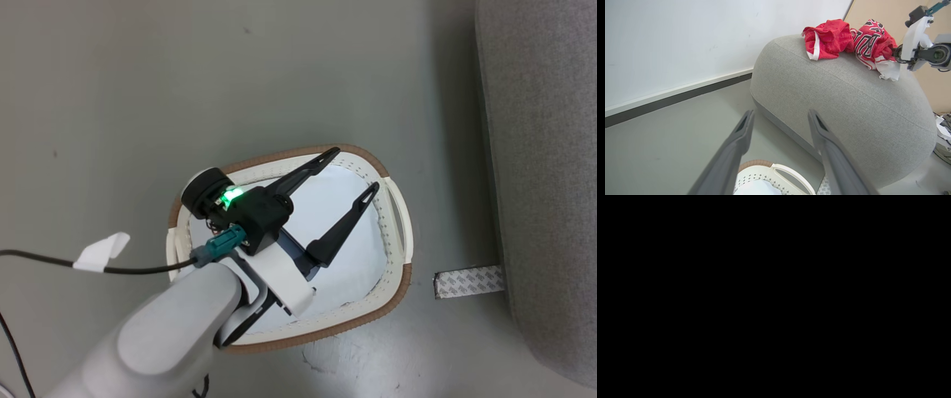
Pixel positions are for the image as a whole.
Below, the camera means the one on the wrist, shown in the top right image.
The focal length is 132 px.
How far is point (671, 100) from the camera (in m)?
0.494
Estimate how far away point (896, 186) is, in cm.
51.3
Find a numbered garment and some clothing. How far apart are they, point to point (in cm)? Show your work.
Numbered garment: at (871, 43), depth ~ 32.4 cm
Clothing: at (829, 38), depth ~ 33.7 cm
Difference across the image ~ 10.5 cm
Depth difference = 33.7 - 32.4 = 1.3 cm
Total distance = sqrt(difference across the image**2 + depth difference**2) = sqrt(10.5**2 + 1.3**2) = 10.6 cm
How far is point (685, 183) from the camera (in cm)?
34.0
